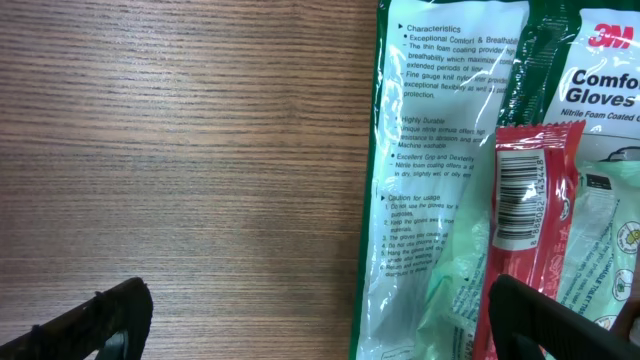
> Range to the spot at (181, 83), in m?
about 0.136 metres
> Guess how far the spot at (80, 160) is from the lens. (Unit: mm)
about 143 millimetres
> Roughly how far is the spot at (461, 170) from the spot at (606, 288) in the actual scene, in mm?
about 70 millimetres
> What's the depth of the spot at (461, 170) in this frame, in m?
about 0.137 metres
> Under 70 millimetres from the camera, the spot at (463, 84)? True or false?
false
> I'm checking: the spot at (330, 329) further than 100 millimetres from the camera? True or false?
true
